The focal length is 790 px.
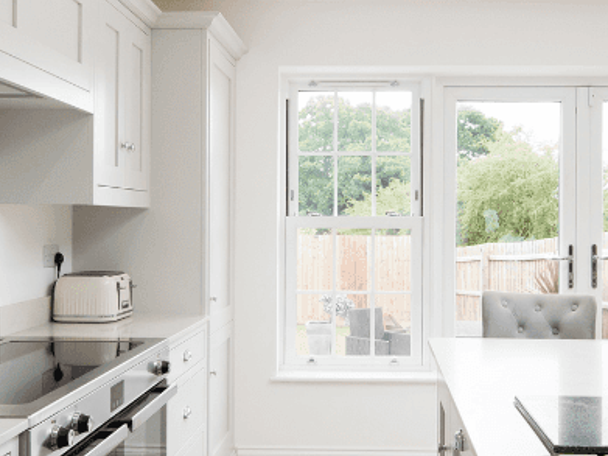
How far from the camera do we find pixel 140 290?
352cm

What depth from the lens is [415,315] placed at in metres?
4.24

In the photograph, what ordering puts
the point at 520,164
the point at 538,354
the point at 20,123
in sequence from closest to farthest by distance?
1. the point at 538,354
2. the point at 20,123
3. the point at 520,164

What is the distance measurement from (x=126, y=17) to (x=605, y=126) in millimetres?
2573

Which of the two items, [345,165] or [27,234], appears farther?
[345,165]

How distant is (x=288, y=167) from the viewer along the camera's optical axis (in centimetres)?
426

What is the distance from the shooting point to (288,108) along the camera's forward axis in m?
4.26

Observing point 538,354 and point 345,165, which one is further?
point 345,165

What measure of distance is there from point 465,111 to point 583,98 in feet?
2.09

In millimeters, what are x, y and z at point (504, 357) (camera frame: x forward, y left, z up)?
(2324, -601, -381)

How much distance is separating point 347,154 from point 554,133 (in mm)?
1134

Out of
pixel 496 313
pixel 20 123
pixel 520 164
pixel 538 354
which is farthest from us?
pixel 520 164

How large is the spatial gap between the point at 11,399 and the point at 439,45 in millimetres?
2866

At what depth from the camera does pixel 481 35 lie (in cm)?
397

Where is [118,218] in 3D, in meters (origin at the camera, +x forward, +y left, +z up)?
(3.56, 0.81, 0.04)

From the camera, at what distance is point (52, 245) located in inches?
132

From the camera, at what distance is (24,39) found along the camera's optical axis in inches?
87.5

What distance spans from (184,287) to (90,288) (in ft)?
1.57

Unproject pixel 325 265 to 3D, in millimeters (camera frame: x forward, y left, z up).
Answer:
(4256, -130, -198)

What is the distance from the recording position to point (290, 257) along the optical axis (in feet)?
13.9

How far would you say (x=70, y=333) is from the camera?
2.90 meters

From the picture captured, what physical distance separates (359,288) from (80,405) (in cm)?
249

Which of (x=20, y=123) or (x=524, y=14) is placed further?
(x=524, y=14)
